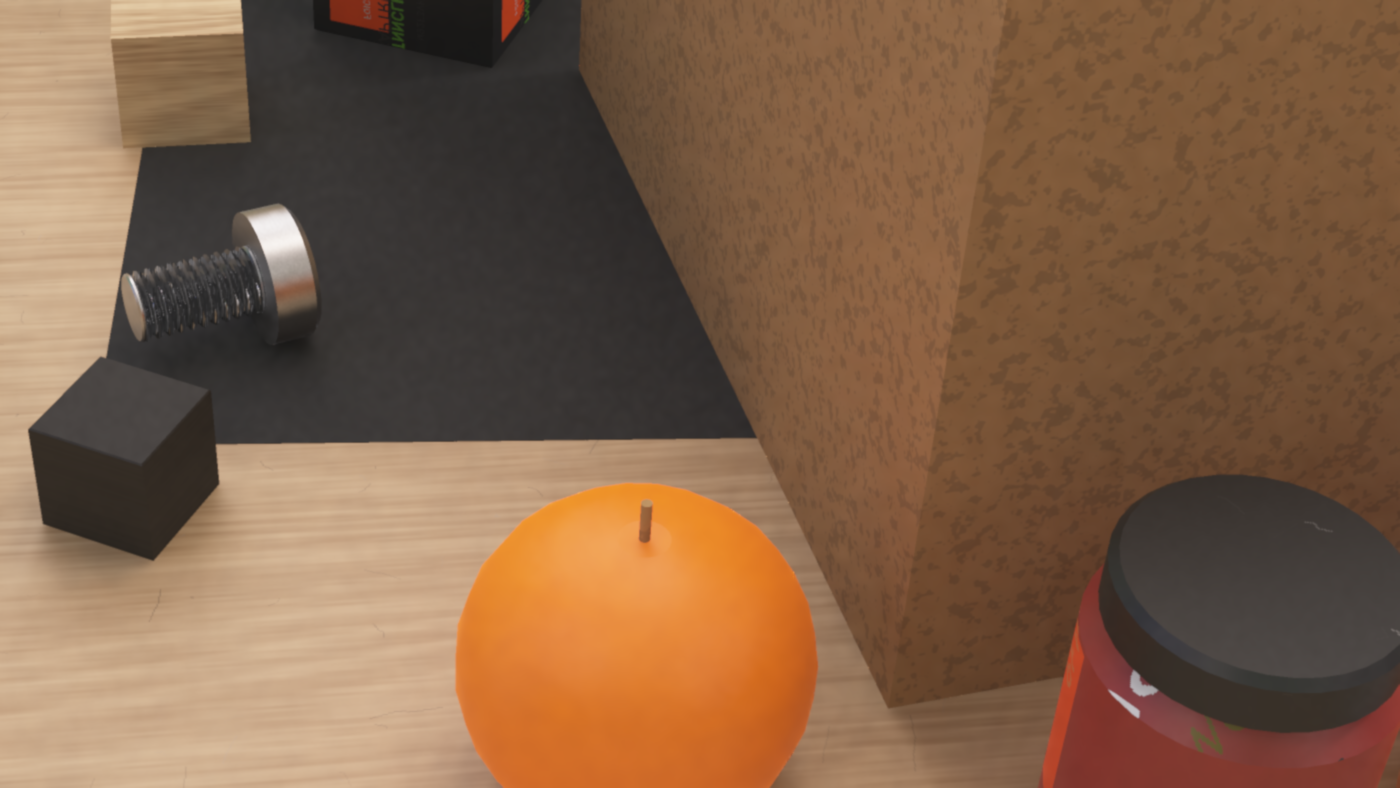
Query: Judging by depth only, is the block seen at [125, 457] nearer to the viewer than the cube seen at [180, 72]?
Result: yes
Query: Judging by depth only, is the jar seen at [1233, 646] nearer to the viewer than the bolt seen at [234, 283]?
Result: yes
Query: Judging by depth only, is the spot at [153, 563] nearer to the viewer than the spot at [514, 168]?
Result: yes
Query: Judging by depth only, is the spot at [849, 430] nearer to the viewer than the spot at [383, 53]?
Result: yes
